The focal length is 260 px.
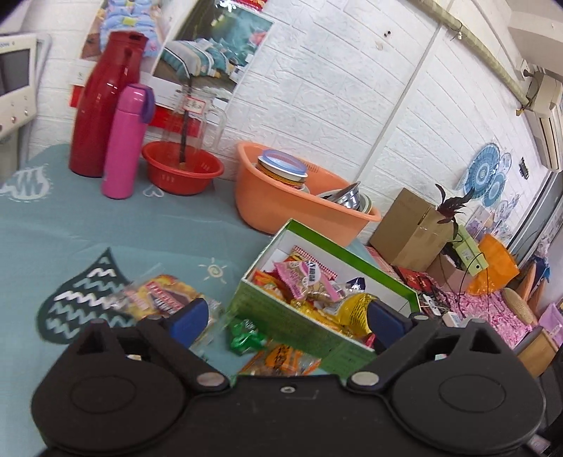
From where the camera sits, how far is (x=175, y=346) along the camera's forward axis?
71mm

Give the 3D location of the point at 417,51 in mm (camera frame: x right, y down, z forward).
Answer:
(386, -572, 560)

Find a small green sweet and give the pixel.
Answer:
(244, 337)

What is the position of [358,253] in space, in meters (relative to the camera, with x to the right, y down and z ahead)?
(0.176, 0.031, 0.645)

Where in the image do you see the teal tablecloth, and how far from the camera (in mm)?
(105, 225), 329 mm

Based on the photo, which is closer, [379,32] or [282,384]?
[282,384]

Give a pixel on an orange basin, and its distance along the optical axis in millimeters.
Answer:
(281,207), 471 millimeters

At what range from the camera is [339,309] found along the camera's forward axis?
34.4 cm

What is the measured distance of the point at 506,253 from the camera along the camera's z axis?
1.018 metres

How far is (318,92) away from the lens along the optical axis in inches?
23.31

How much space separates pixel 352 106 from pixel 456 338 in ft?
2.310

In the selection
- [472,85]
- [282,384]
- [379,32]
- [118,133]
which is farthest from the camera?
[472,85]

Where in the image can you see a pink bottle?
(127, 140)

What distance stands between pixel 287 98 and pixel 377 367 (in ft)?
2.123

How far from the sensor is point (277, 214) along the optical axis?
484 millimetres

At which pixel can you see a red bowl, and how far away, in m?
[183,172], 0.439 m

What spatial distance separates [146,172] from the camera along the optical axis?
50.6cm

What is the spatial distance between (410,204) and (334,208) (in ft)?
1.656

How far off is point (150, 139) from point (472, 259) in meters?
1.190

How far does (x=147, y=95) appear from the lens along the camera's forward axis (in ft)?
1.030

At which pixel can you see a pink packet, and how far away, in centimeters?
(304, 279), 34.5 centimeters

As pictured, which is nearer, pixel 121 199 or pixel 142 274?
pixel 142 274

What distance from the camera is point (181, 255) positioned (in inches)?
14.29
